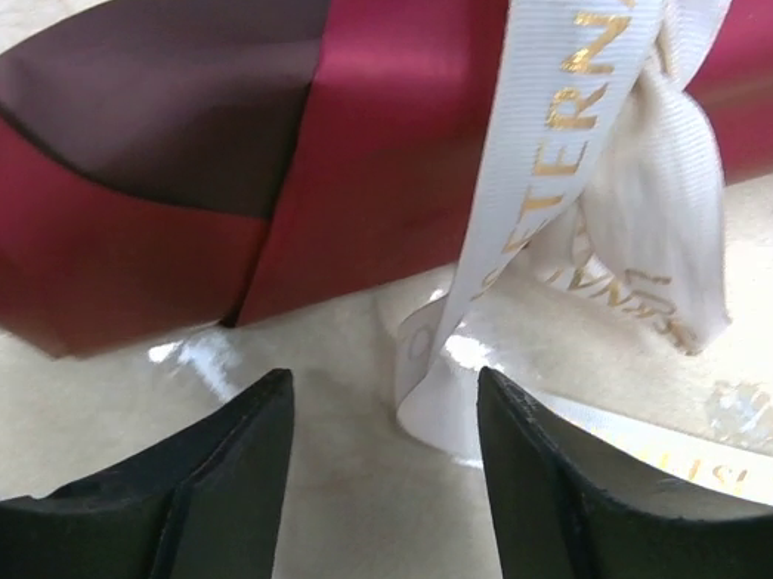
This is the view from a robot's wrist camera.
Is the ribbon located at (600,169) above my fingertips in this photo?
Yes.
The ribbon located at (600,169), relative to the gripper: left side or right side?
Right, judging by the image.
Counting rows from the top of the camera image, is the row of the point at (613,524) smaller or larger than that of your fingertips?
The row number is larger for the point at (613,524).
